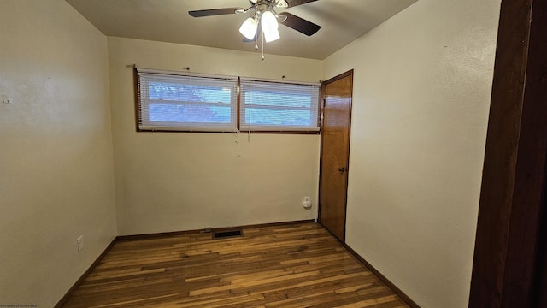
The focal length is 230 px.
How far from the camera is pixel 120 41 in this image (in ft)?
8.29

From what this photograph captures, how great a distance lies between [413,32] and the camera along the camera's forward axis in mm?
1788

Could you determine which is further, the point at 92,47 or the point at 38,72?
the point at 92,47

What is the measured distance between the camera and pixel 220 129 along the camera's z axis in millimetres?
2887

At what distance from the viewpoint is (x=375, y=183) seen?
2227 millimetres

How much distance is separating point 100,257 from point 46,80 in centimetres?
175

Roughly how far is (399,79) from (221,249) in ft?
8.15

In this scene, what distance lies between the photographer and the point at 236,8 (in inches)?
61.6

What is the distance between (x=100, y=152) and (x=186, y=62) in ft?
4.50

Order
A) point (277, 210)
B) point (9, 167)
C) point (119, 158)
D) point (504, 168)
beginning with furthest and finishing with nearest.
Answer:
1. point (277, 210)
2. point (119, 158)
3. point (9, 167)
4. point (504, 168)

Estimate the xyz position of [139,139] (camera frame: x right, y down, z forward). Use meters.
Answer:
(-1.58, -0.17, 2.68)

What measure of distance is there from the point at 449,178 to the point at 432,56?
0.87 meters

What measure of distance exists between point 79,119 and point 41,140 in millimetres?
500

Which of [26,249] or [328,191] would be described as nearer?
[26,249]

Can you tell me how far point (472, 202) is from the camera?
1397mm

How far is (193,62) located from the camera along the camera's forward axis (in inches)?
108

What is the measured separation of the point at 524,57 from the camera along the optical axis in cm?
38

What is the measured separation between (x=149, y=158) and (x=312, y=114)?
2.20 metres

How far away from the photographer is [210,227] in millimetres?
3006

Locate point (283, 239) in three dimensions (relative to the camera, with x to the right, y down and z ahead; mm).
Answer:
(123, 1075, 2842)

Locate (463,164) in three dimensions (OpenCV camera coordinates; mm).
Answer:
(1211, 68, 1446)

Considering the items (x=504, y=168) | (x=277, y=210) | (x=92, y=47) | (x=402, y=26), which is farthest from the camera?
(x=277, y=210)
